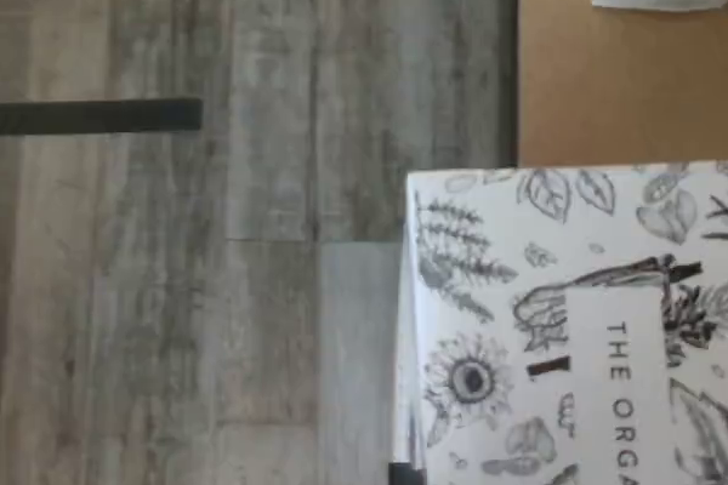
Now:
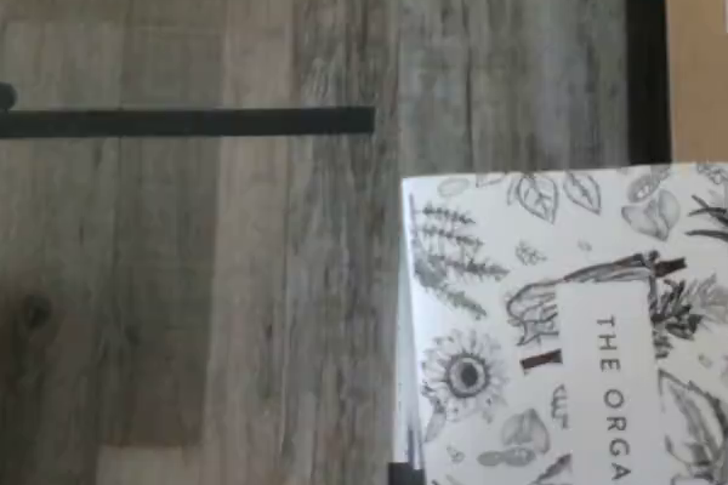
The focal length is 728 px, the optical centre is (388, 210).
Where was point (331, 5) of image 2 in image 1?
out of view
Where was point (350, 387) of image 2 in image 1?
[161, 434]
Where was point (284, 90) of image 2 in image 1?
[98, 78]
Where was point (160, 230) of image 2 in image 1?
out of view
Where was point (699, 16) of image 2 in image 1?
out of view
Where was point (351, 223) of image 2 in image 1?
[170, 238]
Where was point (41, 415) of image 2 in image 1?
out of view
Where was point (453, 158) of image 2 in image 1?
[293, 160]
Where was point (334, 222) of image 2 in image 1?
[150, 237]
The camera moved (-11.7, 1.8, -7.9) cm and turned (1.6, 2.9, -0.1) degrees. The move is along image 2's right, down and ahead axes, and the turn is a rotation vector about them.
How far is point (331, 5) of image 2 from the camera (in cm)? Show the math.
In image 1: out of view, so can't triangulate
Estimated depth ≈ 50.0 cm
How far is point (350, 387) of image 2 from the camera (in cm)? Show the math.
In image 1: (161, 434)
Lens distortion: small
Without the rotation = (161, 434) rotated by (-1.6, -2.9, 0.1) degrees = (117, 460)
Shift in x = 117 - 350 = -233 px
Pixels from centre = 117 - 388 = -271 px
Depth = (focal length × move right - pixels from centre × move ahead) / shift = (728 × (-11.7) - (-271) × (-7.9)) / (-233) = (-8517.6 - 2140.9) / (-233) = -10658.5 / (-233) = 45.7 cm
